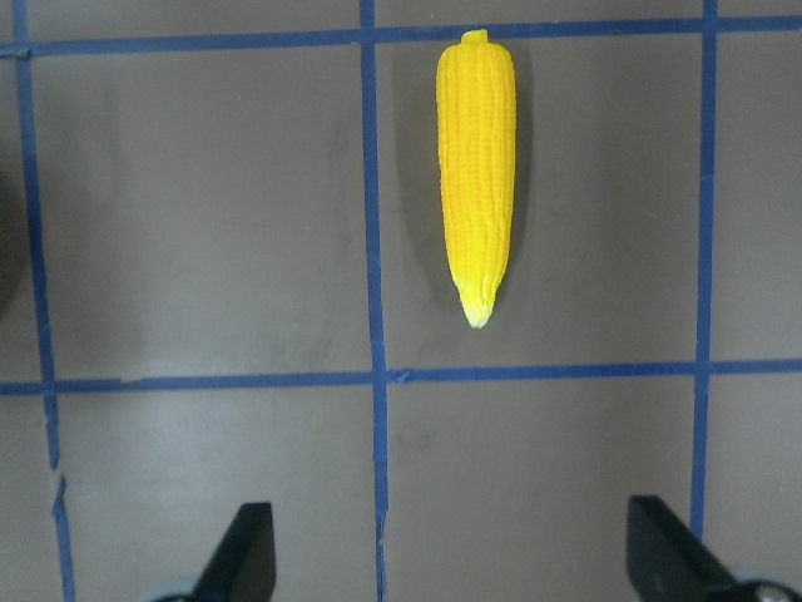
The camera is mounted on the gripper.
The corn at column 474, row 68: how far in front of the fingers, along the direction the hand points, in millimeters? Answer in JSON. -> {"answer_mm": 220}
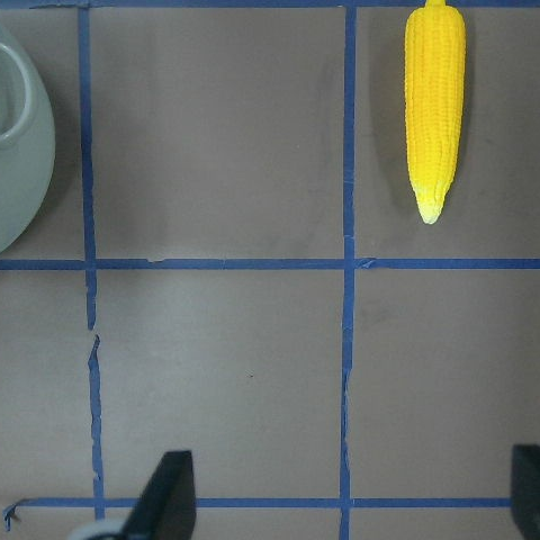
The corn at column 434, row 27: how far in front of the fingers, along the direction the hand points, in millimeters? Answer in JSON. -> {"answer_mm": 296}
